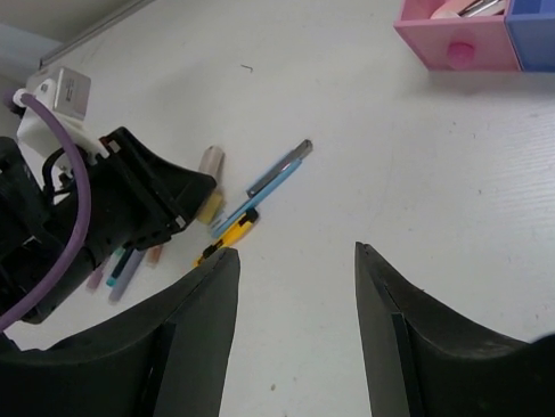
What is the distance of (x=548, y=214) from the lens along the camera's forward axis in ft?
0.955

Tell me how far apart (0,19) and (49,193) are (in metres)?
0.644

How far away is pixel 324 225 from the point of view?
398 millimetres

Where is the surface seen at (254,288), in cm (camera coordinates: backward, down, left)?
(-43.2, 7.6, 2.1)

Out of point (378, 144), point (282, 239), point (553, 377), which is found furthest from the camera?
point (282, 239)

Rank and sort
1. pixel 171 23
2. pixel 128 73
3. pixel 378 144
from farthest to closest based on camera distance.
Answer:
1. pixel 128 73
2. pixel 171 23
3. pixel 378 144

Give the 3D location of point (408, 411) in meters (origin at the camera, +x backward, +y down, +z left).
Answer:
(-0.069, 0.032, -0.021)

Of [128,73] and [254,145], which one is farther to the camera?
[128,73]

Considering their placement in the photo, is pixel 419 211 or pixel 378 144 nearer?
pixel 419 211

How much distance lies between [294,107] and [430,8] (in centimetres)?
15.7

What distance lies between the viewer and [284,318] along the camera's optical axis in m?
0.406

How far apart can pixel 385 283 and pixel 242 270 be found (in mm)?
347

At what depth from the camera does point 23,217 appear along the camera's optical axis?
0.283 metres

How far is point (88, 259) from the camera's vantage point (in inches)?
13.14

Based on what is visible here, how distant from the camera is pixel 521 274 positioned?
0.296 meters

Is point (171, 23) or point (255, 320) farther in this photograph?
point (171, 23)

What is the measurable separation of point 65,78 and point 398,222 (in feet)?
0.909

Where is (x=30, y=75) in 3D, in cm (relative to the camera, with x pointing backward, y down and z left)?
(-89.3, -25.7, 47.6)

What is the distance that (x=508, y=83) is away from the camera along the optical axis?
12.63 inches

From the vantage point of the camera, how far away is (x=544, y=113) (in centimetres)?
30.3

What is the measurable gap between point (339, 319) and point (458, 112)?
19.3cm

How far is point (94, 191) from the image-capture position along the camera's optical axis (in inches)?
13.71

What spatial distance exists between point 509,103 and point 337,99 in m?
0.151
